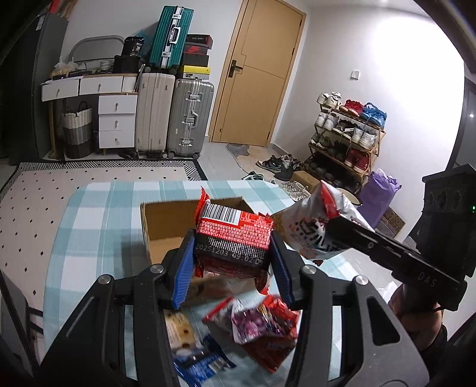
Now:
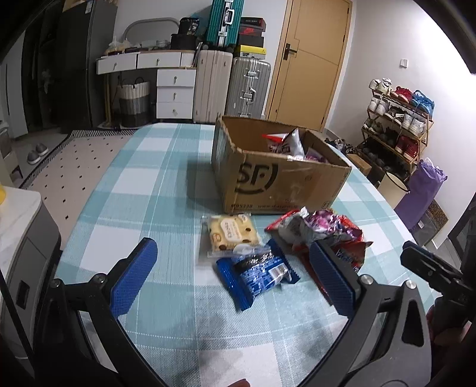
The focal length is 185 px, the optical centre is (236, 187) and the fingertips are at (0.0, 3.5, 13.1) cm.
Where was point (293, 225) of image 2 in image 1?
[227, 320]
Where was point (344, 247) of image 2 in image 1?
[274, 341]
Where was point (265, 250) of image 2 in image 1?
[203, 349]
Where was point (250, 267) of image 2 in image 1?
[192, 364]
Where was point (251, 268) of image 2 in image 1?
[194, 365]
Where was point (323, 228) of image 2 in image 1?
[251, 335]
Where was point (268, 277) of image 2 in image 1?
[209, 370]
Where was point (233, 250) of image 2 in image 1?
[176, 353]
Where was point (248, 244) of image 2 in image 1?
[187, 349]
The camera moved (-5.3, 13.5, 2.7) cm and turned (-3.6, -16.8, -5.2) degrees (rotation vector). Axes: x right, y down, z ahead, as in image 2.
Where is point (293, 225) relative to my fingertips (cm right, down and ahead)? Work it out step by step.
Same point in image 1: (227, 320)
Lens distortion: too large to triangulate
Depth by eye: about 26.3 cm
Right of the camera: about 8.5 cm
Down from the camera: about 5.7 cm
Offset = (right, down, depth) - fingertips = (8.5, 5.7, 26.3) - (0.0, 3.5, 13.1) = (8.5, 2.2, 13.2) cm
If I closed now, would that point be between the fingertips? no
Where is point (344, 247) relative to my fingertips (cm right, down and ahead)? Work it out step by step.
Same point in image 1: (274, 341)
Lens distortion: too large to triangulate
Depth by eye: about 20.2 cm
Right of the camera: about 14.1 cm
Down from the camera: about 7.9 cm
Offset = (right, down, depth) - fingertips = (14.1, 7.9, 20.2) - (0.0, 3.5, 13.1) = (14.1, 4.4, 7.1) cm
If I closed now, would that point be between the fingertips? no
